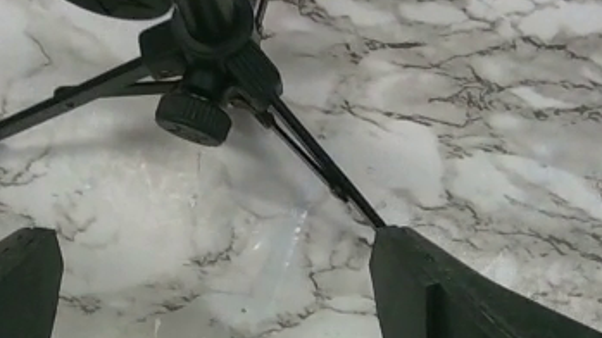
How far ahead, along the approach direction, is the stand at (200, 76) from the gripper fingers?
1. 2.0 centimetres
2. 3.6 centimetres
3. 6.2 centimetres
=> 3. 6.2 centimetres
